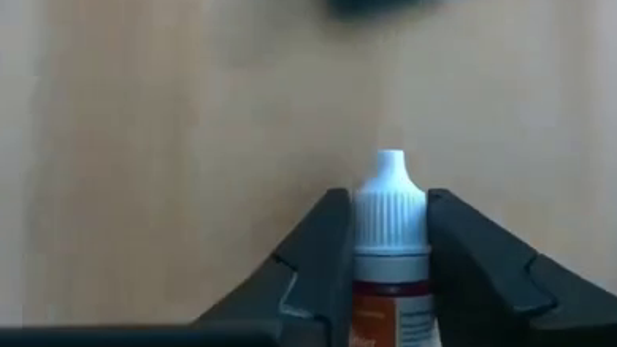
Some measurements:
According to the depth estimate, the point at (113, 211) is 12.6 cm from the camera.
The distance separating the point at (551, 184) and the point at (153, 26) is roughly 10.4 cm.
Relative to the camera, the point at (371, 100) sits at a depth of 12.4 cm.
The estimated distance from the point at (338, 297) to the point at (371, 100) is 6.7 cm.
